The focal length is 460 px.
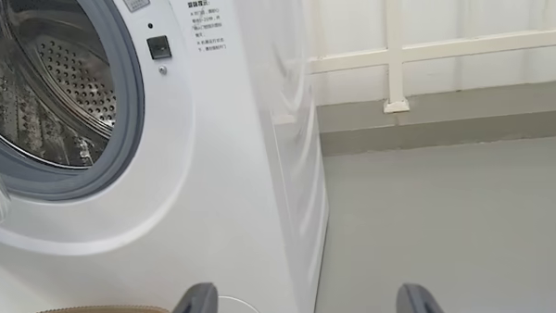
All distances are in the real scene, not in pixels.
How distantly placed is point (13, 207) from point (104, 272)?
150 millimetres

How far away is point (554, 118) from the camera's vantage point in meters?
1.183

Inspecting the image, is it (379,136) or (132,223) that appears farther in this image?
(379,136)

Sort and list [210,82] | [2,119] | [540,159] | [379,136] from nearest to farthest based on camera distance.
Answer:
1. [210,82]
2. [2,119]
3. [540,159]
4. [379,136]

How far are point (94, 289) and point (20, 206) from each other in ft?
0.501

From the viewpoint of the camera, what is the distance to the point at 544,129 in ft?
3.928

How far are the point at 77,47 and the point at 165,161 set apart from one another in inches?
15.78

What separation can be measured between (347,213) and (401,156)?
0.307m

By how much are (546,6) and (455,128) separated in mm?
359

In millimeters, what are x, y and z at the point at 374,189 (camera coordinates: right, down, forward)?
(229, 79, 1096)

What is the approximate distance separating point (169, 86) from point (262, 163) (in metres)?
0.130

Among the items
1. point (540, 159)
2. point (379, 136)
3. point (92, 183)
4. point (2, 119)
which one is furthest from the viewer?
point (379, 136)

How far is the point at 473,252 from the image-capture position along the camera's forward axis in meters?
0.811

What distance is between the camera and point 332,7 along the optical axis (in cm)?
129.9

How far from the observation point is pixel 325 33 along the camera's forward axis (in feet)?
4.360

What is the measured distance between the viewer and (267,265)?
57.8cm

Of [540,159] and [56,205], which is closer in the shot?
[56,205]

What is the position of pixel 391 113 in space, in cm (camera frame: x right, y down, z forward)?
(32.4, -12.2, 134.5)

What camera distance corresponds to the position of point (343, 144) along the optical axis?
1.315m

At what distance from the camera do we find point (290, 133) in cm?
63.6

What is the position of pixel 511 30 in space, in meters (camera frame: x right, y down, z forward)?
(0.607, -0.328, 1.229)

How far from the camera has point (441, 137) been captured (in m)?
1.268

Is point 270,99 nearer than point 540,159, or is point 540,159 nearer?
point 270,99
